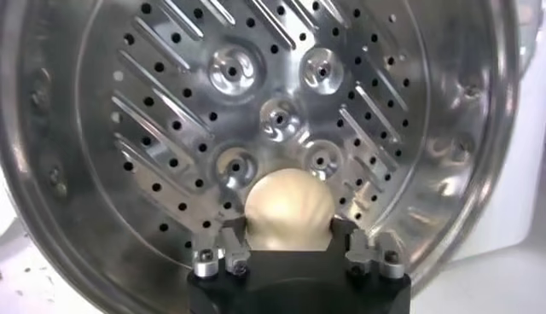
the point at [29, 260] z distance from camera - 13.0 in.
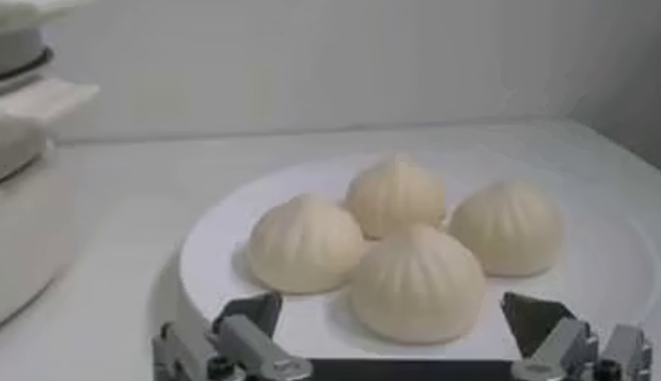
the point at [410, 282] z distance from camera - 12.5 in.
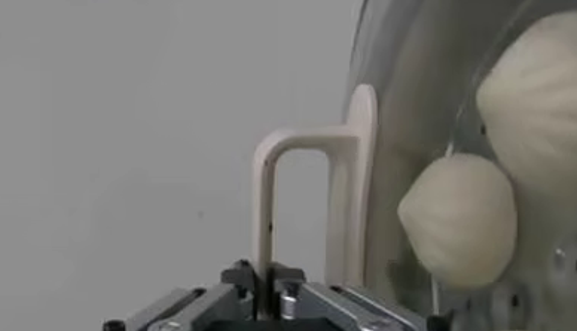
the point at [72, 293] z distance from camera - 20.3 in.
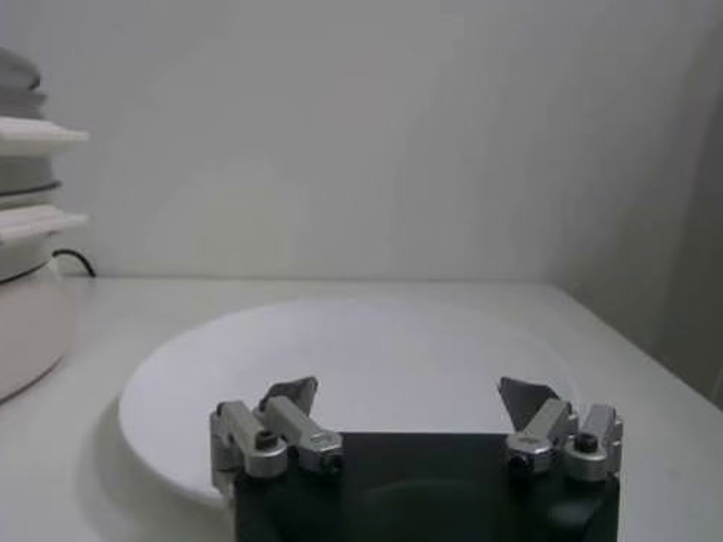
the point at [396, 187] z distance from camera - 25.4 in.
